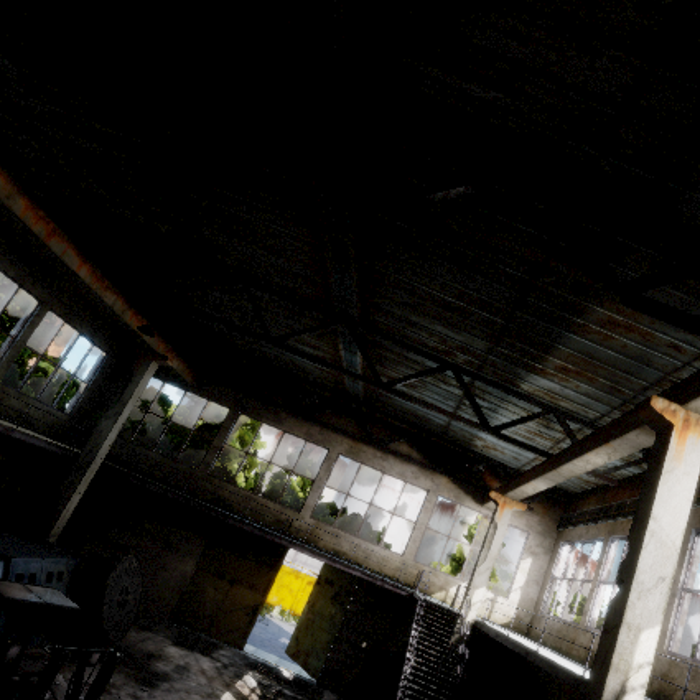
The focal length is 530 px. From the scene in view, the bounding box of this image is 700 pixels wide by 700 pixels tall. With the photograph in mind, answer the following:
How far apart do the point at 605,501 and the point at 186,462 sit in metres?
17.3

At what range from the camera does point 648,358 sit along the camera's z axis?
355 inches

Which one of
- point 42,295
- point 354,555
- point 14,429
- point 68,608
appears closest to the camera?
point 68,608

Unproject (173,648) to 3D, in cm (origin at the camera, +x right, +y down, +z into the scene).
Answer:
(-510, 882, 1529)

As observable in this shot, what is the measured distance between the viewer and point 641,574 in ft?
18.8

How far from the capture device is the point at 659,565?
5.75 m

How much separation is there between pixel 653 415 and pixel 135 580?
13439 millimetres

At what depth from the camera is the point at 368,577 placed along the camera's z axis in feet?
52.2

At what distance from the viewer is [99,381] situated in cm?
2106

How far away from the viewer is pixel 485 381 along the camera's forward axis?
12930 mm

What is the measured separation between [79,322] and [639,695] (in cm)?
1890

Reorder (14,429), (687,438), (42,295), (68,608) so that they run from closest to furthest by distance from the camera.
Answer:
(687,438) → (68,608) → (14,429) → (42,295)

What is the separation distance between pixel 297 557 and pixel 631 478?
29.7 metres

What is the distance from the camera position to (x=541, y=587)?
17569 millimetres

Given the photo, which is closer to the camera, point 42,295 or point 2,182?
point 2,182

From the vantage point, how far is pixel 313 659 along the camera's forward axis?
1794 centimetres

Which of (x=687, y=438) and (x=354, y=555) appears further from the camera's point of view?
(x=354, y=555)

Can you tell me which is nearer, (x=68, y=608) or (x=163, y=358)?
(x=68, y=608)

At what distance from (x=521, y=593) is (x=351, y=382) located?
9.82 m

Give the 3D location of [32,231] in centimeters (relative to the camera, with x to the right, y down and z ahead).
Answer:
(-631, -227, 1207)

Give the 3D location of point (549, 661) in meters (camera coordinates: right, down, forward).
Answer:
(3.54, 5.53, 8.35)

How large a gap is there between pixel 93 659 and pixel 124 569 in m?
7.25

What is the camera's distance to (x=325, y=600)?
761 inches
